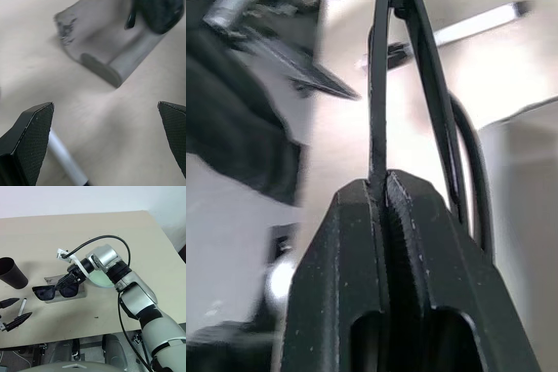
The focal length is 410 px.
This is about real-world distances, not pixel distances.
| line length pixel <497, 85> to pixel <529, 129> | 1.7 in |
| nearer the camera, pixel <452, 162> or pixel <497, 85> | pixel <452, 162> |
| distance from camera to pixel <543, 41> | 8.6 in |
| depth at pixel <326, 246> | 2.7 in |
| camera range to pixel <529, 129> | 7.5 in |
| range to pixel <290, 62> | 7.7 in |
| pixel <542, 60> depth value | 8.4 in |
| measured distance pixel <542, 60> to pixel <326, 246> | 7.5 in |
